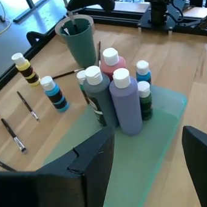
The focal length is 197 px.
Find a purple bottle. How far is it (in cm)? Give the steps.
Position in the image: (126, 102)
Edges: (113, 103), (138, 100)
Size in the image = √((138 − 113)² + (103 − 100)²) = 25 px
Real size ≈ 4.6 cm
Distance from the camera = focal length × real size / size in the image = 197 × 4.6 / 25 = 36.2 cm
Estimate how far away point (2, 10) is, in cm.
290.0
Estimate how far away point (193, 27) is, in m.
0.621
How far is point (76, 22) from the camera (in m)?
0.539
